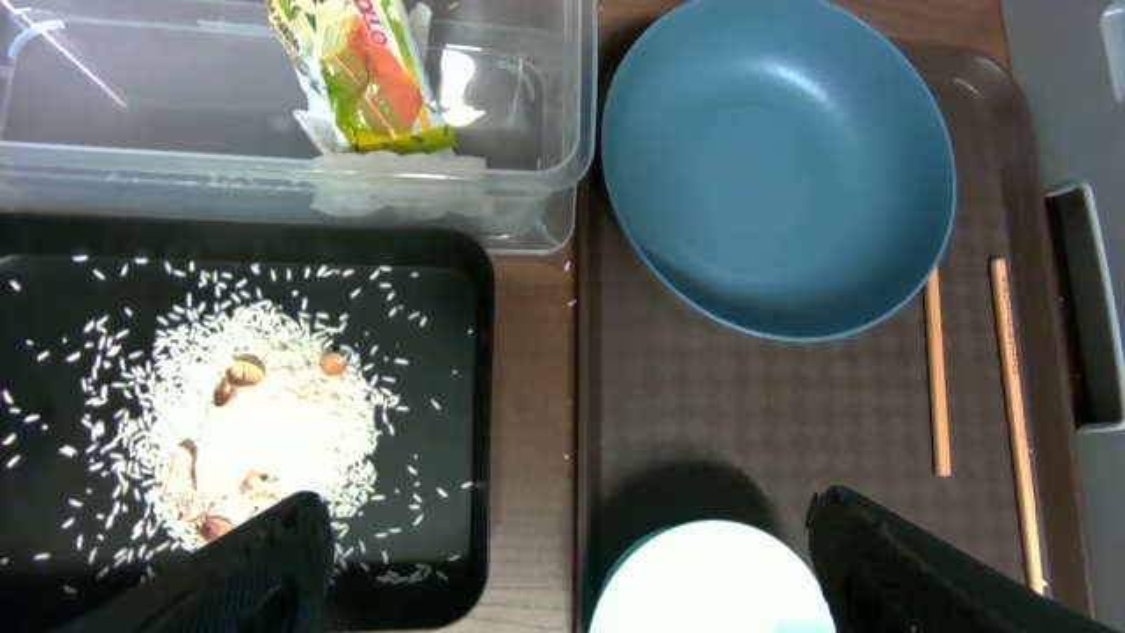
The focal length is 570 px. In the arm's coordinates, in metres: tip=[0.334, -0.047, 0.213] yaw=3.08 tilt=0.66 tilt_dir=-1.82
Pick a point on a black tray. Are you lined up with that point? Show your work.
Black tray: pixel (64, 298)
Where the gripper would land if lowered vertically: (504, 455)
Gap right in the picture ≈ -0.230 m
Gap up in the picture ≈ 0.077 m
Picture right, in the arm's axes = (cos(yaw), sin(yaw)) = (cos(3.08), sin(3.08)) = (-0.998, 0.062)
Picture up, in the arm's axes = (-sin(yaw), cos(yaw)) = (-0.062, -0.998)
Move = gap right × picture right + gap up × picture up = -0.230 × (-0.998, 0.062) + 0.077 × (-0.062, -0.998) = (0.225, -0.091) m
Goal = tip + move = (0.334, -0.047) + (0.225, -0.091) = (0.559, -0.138) m
Length of the move = √(0.225² + (-0.091)²) = 0.243 m
Lined up (within 0.02 m)? 0.243 ≥ 0.02, so no
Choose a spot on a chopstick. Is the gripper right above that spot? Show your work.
Chopstick: pixel (1002, 299)
Where the gripper would land if lowered vertically: (504, 455)
Gap right in the picture ≈ 0.308 m
Gap up in the picture ≈ 0.097 m
Picture right, in the arm's axes = (cos(yaw), sin(yaw)) = (cos(3.08), sin(3.08)) = (-0.998, 0.062)
Picture up, in the arm's axes = (-sin(yaw), cos(yaw)) = (-0.062, -0.998)
Move = gap right × picture right + gap up × picture up = 0.308 × (-0.998, 0.062) + 0.097 × (-0.062, -0.998) = (-0.313, -0.078) m
Goal = tip + move = (0.334, -0.047) + (-0.313, -0.078) = (0.021, -0.125) m
Length of the move = √((-0.313)² + (-0.078)²) = 0.323 m
Lined up (within 0.02 m)? 0.323 ≥ 0.02, so no
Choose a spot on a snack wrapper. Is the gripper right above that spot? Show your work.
Snack wrapper: pixel (348, 43)
Where the gripper would land if lowered vertically: (504, 455)
Gap right in the picture ≈ -0.079 m
Gap up in the picture ≈ 0.181 m
Picture right, in the arm's axes = (cos(yaw), sin(yaw)) = (cos(3.08), sin(3.08)) = (-0.998, 0.062)
Picture up, in the arm's axes = (-sin(yaw), cos(yaw)) = (-0.062, -0.998)
Move = gap right × picture right + gap up × picture up = -0.079 × (-0.998, 0.062) + 0.181 × (-0.062, -0.998) = (0.068, -0.186) m
Goal = tip + move = (0.334, -0.047) + (0.068, -0.186) = (0.402, -0.233) m
Length of the move = √(0.068² + (-0.186)²) = 0.198 m
Lined up (within 0.02 m)? 0.198 ≥ 0.02, so no
